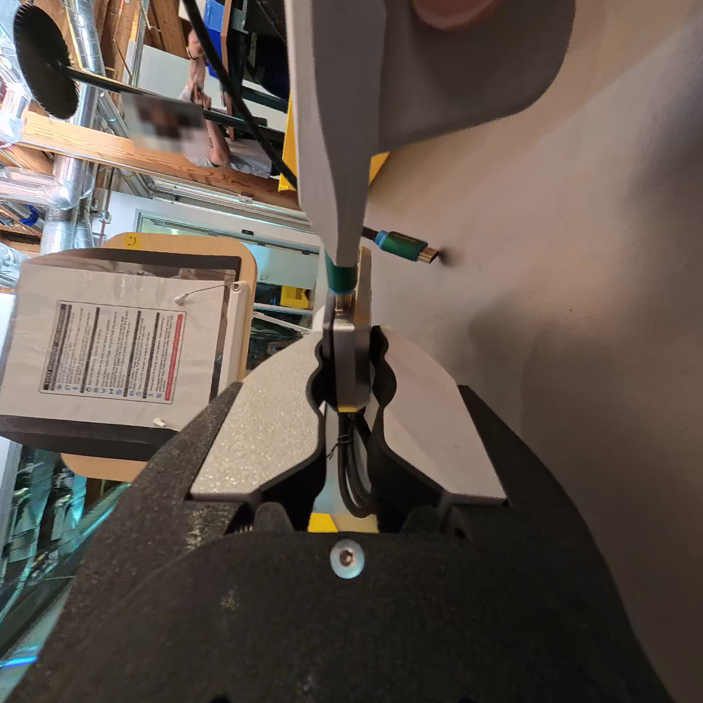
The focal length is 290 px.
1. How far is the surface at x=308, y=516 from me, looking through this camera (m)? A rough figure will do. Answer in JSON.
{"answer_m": 0.28}
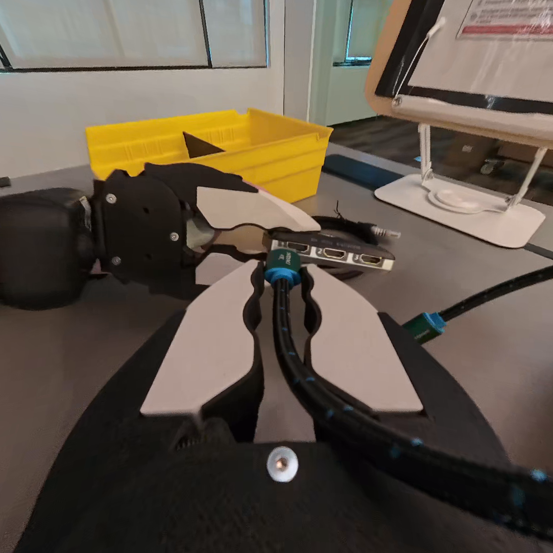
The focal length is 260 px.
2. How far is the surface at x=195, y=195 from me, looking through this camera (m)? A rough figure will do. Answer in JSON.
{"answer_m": 0.18}
